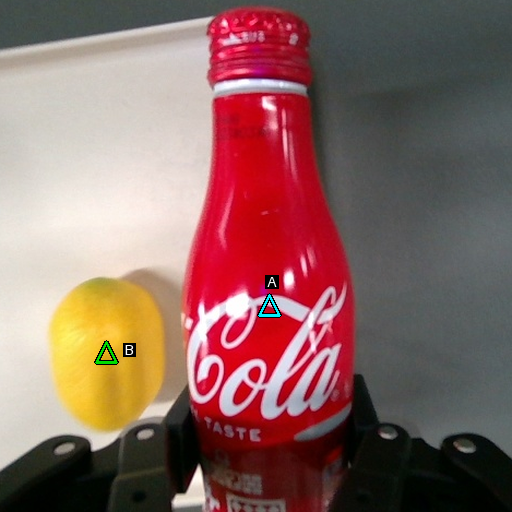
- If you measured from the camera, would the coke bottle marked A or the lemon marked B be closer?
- the coke bottle
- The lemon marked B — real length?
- 7.7 centimeters
